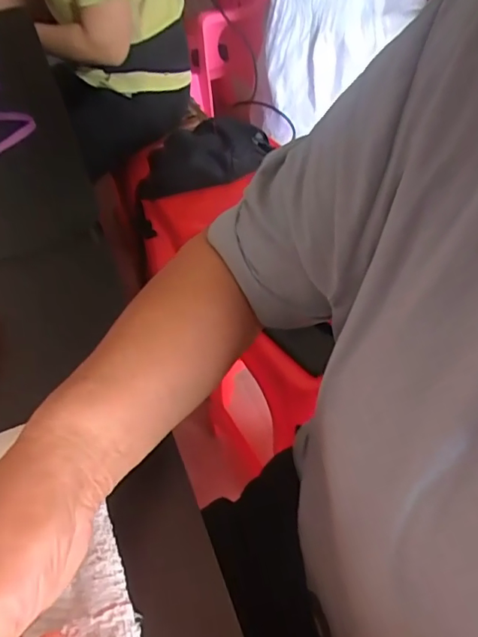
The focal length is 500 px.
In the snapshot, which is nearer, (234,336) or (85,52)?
(234,336)

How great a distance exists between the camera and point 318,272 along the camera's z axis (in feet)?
0.968

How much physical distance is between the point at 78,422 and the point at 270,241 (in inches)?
6.06

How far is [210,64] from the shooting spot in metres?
1.722

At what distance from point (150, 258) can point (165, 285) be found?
2.681 ft

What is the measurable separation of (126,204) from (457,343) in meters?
1.047

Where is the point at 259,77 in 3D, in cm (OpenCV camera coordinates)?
(5.8, -68.1, 140.8)

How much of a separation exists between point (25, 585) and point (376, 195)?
22.8 centimetres

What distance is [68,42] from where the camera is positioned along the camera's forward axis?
879 mm

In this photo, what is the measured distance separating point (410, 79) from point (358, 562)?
258mm

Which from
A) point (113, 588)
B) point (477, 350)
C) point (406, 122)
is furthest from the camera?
point (113, 588)

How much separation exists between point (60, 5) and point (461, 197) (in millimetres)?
832

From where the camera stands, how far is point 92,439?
0.246m

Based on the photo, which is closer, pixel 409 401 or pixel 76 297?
pixel 409 401

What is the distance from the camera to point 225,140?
0.955 metres

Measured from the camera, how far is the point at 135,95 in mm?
1029

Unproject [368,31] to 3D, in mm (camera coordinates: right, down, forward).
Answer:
(362, -803, 1390)

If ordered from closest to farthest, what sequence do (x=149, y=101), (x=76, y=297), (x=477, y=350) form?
(x=477, y=350)
(x=76, y=297)
(x=149, y=101)

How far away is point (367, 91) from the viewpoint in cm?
24.9

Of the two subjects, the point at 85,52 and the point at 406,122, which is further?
the point at 85,52

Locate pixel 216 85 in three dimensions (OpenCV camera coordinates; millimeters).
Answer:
(-73, -766, 1633)

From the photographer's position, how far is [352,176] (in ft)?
0.842

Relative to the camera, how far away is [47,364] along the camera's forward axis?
0.525m
